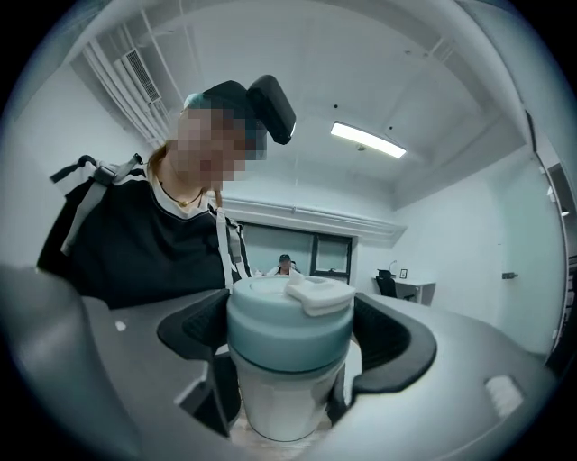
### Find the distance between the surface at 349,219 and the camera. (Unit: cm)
241.3 cm

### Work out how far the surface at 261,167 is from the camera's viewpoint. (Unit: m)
2.727 m

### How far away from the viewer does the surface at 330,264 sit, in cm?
292.4 cm

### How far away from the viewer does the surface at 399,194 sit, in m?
2.701 m

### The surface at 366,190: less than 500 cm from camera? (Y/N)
Y

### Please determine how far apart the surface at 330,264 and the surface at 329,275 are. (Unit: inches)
10.2 in

